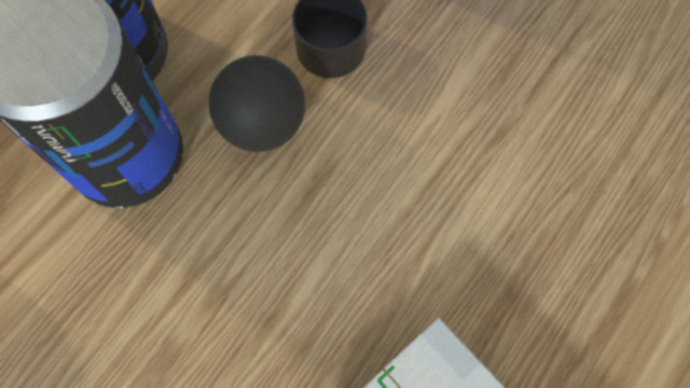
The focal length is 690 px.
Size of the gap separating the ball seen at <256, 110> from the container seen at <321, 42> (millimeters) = 18
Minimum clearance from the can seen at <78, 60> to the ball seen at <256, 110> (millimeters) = 21
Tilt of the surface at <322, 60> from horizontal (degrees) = 90
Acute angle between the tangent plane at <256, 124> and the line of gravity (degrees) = 39
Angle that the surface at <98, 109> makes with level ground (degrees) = 90
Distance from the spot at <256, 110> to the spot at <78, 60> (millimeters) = 97
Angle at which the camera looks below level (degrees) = 71
